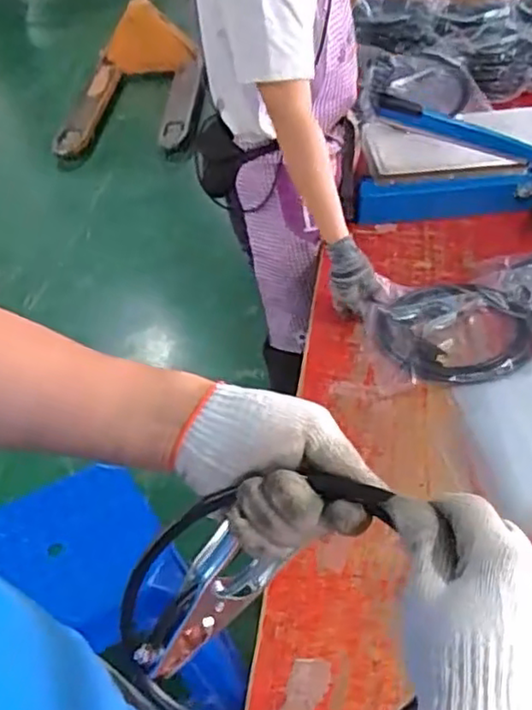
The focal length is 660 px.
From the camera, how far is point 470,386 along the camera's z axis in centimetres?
93.8

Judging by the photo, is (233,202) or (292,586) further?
(233,202)

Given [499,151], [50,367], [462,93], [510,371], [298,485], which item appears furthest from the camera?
[462,93]

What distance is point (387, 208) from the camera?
131.5cm

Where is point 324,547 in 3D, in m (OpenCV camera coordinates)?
(0.076, 0.239, 0.795)

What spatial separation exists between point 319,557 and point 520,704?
0.51 metres

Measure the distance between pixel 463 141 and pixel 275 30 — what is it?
1.518 feet

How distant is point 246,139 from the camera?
122.0cm

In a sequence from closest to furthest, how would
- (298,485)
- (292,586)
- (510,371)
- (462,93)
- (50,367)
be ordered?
(298,485) → (50,367) → (292,586) → (510,371) → (462,93)

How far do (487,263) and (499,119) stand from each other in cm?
58.7

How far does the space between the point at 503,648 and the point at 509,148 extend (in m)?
1.16

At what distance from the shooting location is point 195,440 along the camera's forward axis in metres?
0.43

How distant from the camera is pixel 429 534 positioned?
364mm

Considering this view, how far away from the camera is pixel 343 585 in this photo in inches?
29.05

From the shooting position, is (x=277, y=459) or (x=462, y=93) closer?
(x=277, y=459)

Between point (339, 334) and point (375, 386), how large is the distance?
13.1 centimetres

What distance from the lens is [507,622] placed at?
11.84 inches

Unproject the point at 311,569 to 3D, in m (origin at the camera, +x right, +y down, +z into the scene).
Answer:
(0.057, 0.253, 0.759)

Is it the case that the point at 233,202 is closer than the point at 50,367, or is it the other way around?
the point at 50,367

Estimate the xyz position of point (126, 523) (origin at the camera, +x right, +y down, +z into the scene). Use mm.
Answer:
(-238, 302, 1193)

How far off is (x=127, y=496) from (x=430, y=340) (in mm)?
615

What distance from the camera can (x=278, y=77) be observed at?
101.4 cm

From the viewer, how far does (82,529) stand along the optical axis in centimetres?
117.2
